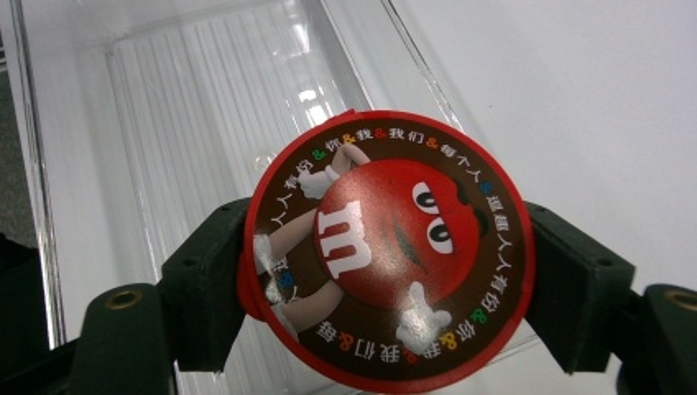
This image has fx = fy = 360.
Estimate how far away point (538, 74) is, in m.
0.240
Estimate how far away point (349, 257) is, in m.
0.077
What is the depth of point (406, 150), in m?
0.085
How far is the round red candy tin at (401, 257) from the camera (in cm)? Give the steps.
Physical span ≈ 6.4 cm
Endpoints: (258, 186), (521, 318)
Span in pixels = √((521 - 258)² + (318 - 186)²) = 294 px
Depth = focal length × physical span / span in pixels = 360 × 6.4 / 294 = 7.8 cm
